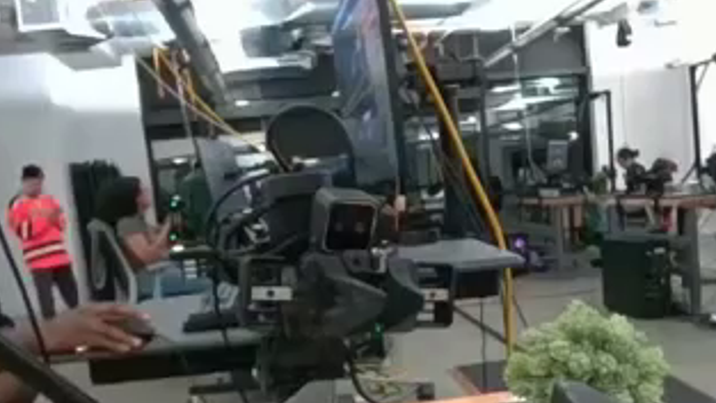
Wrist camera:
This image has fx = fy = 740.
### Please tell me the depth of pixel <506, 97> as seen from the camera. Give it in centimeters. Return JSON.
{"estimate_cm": 537.7}

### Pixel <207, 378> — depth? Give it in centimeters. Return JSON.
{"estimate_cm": 111.1}

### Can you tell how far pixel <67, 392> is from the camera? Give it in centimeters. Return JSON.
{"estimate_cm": 69.3}

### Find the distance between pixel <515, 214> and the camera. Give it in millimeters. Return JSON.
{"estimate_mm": 5332}

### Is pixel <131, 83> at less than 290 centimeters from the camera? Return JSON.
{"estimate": false}

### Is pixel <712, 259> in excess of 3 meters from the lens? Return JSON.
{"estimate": true}

